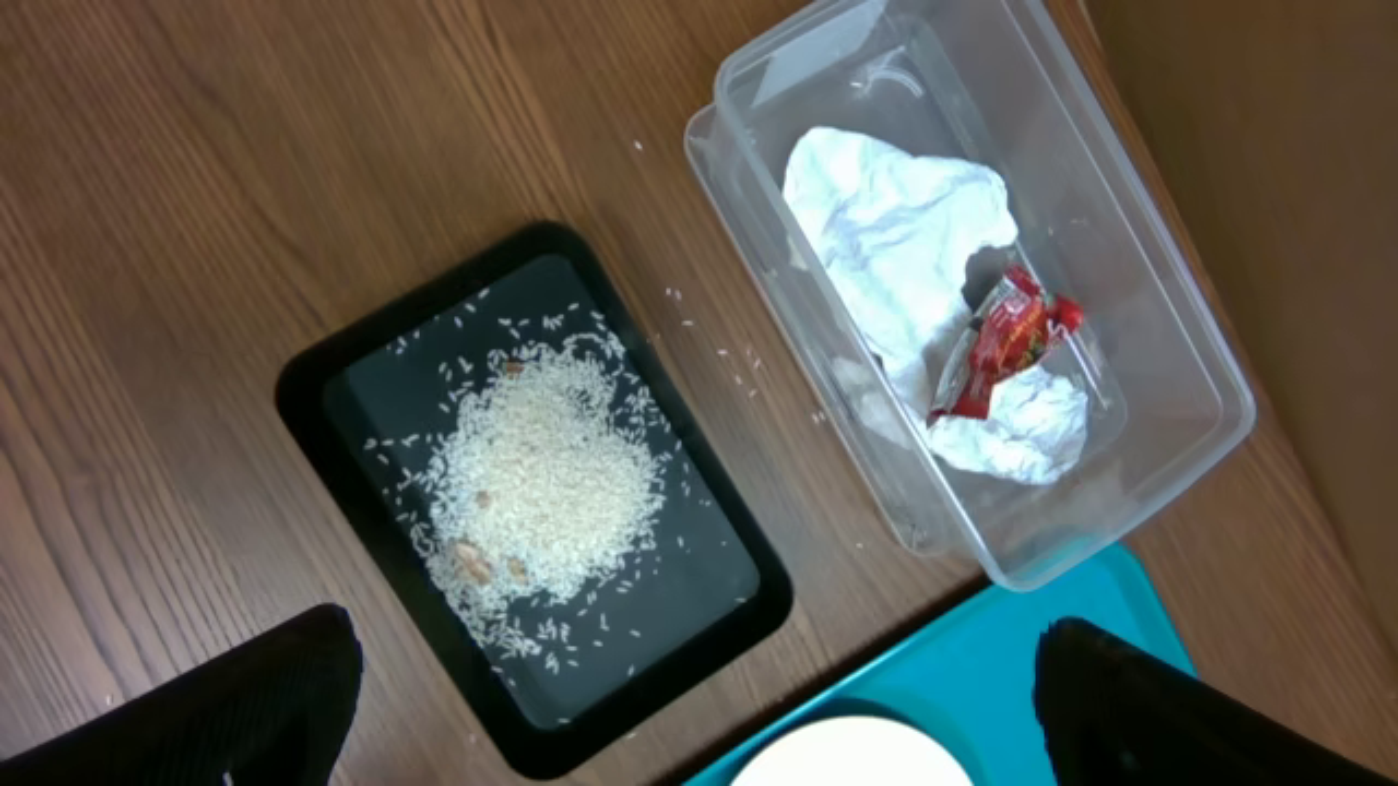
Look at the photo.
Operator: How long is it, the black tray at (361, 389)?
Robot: 290 millimeters.
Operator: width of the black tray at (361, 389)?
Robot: 200 millimeters.
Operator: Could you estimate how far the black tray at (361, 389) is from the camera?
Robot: 408 millimeters.
